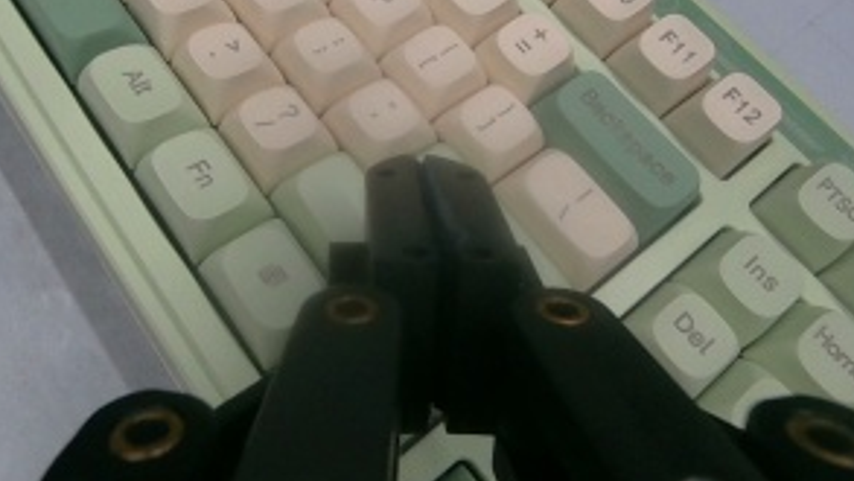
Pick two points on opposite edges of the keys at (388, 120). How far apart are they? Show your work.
Real span: about 1.6 cm
Opposite edges: (347, 148), (412, 105)
Apparent span = sqrt((412 - 347)^2 + (148 - 105)^2) = 78 px
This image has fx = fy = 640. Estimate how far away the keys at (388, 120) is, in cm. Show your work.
Depth = focal length * real span / apparent span = 640 * 1.6 / 78 = 13.1 cm
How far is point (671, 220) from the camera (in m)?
0.132
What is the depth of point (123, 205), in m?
0.118
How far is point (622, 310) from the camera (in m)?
0.122
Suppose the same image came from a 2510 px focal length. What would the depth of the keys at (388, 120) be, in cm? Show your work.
Depth = focal length * real span / apparent span = 2510 * 1.6 / 78 = 51.5 cm
